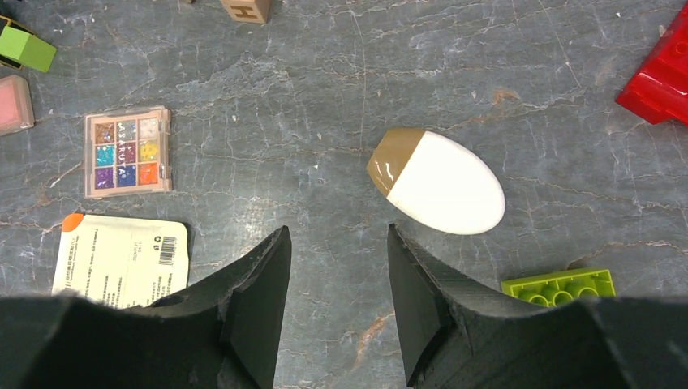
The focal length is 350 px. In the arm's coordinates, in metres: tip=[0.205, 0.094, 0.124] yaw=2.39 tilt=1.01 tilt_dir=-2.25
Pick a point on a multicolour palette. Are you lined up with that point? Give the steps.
Multicolour palette: at (125, 139)
Spot straight below the gripper: (357, 235)
Error right in the image ≈ -0.192 m
Error up in the image ≈ 0.078 m
Image right, in the arm's axes = (cos(yaw), sin(yaw)) = (cos(2.39), sin(2.39)) = (-0.731, 0.683)
Image up, in the arm's axes = (-sin(yaw), cos(yaw)) = (-0.683, -0.731)
Move = error right × image right + error up × image up = -0.192 × (-0.731, 0.683) + 0.078 × (-0.683, -0.731) = (0.087, -0.188) m
New position = tip + move = (0.205, 0.094) + (0.087, -0.188) = (0.292, -0.094) m
Length of the move = √(0.087² + (-0.188)²) = 0.207 m
Lined up (within 0.02 m)? 0.207 ≥ 0.02, so no
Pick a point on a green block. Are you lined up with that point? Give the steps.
Green block: at (24, 49)
Spot straight below the gripper: (357, 235)
Error right in the image ≈ -0.273 m
Error up in the image ≈ 0.151 m
Image right, in the arm's axes = (cos(yaw), sin(yaw)) = (cos(2.39), sin(2.39)) = (-0.731, 0.683)
Image up, in the arm's axes = (-sin(yaw), cos(yaw)) = (-0.683, -0.731)
Move = error right × image right + error up × image up = -0.273 × (-0.731, 0.683) + 0.151 × (-0.683, -0.731) = (0.096, -0.297) m
New position = tip + move = (0.205, 0.094) + (0.096, -0.297) = (0.301, -0.203) m
Length of the move = √(0.096² + (-0.297)²) = 0.312 m
Lined up (within 0.02 m)? 0.312 ≥ 0.02, so no
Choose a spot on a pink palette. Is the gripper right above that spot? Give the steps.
Pink palette: at (15, 99)
Spot straight below the gripper: (357, 235)
Error right in the image ≈ -0.292 m
Error up in the image ≈ 0.115 m
Image right, in the arm's axes = (cos(yaw), sin(yaw)) = (cos(2.39), sin(2.39)) = (-0.731, 0.683)
Image up, in the arm's axes = (-sin(yaw), cos(yaw)) = (-0.683, -0.731)
Move = error right × image right + error up × image up = -0.292 × (-0.731, 0.683) + 0.115 × (-0.683, -0.731) = (0.135, -0.284) m
New position = tip + move = (0.205, 0.094) + (0.135, -0.284) = (0.340, -0.190) m
Length of the move = √(0.135² + (-0.284)²) = 0.314 m
Lined up (within 0.02 m)? 0.314 ≥ 0.02, so no
